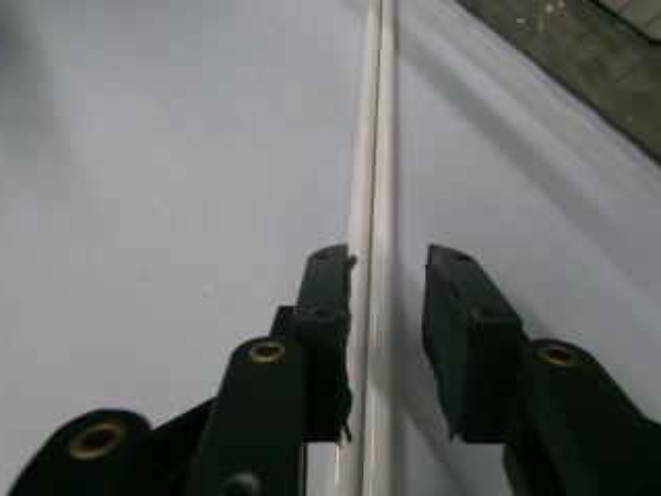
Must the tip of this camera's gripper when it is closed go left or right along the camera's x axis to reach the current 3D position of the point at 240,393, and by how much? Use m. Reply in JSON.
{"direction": "left", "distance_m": 0.024}

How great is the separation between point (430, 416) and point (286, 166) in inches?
3.57

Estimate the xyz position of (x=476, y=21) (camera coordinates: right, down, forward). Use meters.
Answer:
(0.053, -0.083, 0.162)

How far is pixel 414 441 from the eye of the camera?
11.3 cm

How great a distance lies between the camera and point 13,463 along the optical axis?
131 mm

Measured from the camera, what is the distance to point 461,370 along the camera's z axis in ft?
0.235

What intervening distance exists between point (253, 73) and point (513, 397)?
0.150 meters

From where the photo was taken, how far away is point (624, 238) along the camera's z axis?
0.402 ft

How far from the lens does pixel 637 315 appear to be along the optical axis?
0.375 feet

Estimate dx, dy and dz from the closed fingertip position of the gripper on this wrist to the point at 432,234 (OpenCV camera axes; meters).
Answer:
(0.019, -0.011, 0.022)

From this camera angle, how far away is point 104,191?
165 millimetres

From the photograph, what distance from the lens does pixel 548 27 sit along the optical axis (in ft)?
0.438

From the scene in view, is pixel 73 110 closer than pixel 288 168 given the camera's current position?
No

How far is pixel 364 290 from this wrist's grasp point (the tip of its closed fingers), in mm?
20

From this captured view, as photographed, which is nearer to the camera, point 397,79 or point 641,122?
point 641,122

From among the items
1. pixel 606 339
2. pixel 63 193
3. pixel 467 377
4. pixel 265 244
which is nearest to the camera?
pixel 467 377

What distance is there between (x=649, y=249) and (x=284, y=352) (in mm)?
109

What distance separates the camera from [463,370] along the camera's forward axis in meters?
0.071

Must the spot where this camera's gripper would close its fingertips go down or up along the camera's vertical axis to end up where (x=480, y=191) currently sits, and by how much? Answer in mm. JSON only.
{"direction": "up", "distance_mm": 24}

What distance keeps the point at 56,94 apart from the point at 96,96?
0.020m

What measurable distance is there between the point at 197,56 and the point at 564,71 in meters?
0.137

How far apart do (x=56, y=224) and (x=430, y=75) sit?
0.143 m

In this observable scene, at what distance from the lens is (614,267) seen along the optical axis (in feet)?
0.394

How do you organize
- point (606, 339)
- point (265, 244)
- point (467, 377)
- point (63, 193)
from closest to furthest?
point (467, 377), point (606, 339), point (265, 244), point (63, 193)

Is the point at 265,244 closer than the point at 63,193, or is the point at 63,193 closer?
the point at 265,244

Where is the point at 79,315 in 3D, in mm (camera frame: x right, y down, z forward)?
(-81, 22, 146)

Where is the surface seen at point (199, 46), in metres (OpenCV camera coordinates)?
(-0.054, -0.083, 0.185)
